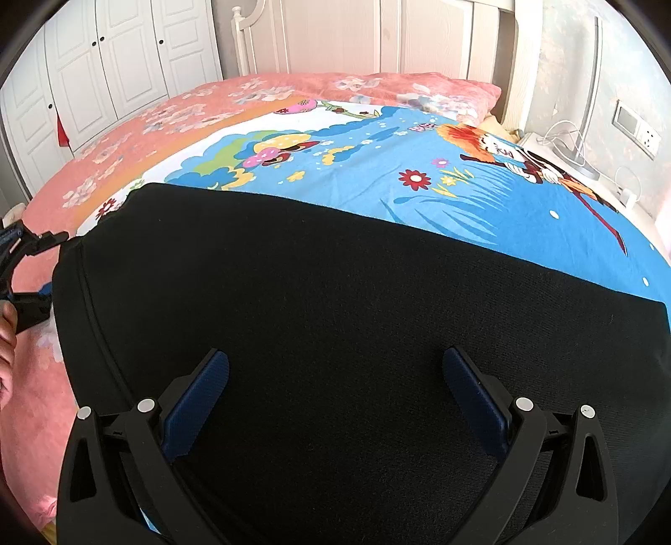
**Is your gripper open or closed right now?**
It is open

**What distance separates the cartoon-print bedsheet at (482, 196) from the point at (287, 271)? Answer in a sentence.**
I get 0.197 m.

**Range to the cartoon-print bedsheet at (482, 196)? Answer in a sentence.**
It's 0.214 m away.

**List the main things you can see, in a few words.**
Bed, cartoon bedding, black fabric, white wardrobe, gripper jaws

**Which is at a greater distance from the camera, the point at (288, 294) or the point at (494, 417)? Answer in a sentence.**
The point at (288, 294) is farther.

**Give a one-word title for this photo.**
Bedroom

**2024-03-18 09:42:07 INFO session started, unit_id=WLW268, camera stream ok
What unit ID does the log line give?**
The unit ID in the log line is WLW268.

